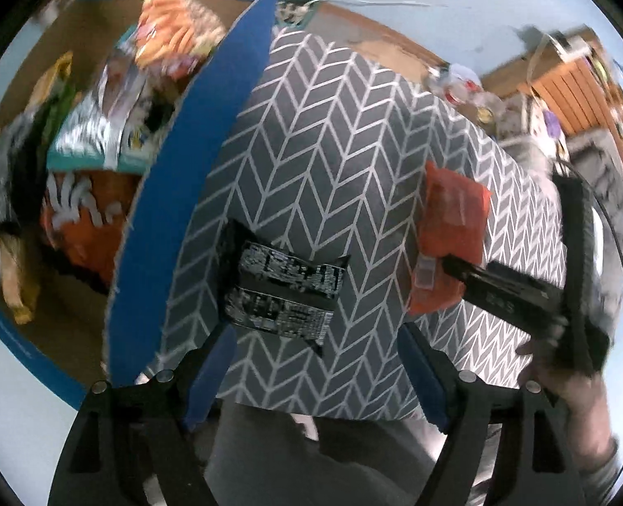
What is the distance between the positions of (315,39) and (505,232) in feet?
1.031

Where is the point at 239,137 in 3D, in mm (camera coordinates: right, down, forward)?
(-58, -94, 186)

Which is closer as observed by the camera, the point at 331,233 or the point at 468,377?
the point at 468,377

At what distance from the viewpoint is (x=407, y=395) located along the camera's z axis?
9.12 inches

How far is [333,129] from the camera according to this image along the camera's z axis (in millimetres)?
201

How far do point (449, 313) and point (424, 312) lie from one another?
42 mm

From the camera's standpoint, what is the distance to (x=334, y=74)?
197 millimetres

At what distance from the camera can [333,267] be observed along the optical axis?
0.202 metres

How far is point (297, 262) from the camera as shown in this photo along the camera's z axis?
0.192m

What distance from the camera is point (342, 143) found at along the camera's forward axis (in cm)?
20.3

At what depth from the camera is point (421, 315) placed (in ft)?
0.747

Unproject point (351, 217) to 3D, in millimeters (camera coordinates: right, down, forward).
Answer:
(33, -30, 208)

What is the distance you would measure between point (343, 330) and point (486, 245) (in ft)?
0.637

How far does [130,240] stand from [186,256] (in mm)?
87

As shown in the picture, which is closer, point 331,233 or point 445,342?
point 331,233

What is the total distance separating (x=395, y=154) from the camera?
0.213 meters

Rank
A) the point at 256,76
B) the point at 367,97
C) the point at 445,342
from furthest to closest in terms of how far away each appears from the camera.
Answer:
1. the point at 445,342
2. the point at 367,97
3. the point at 256,76

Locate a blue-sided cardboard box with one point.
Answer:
[185,178]
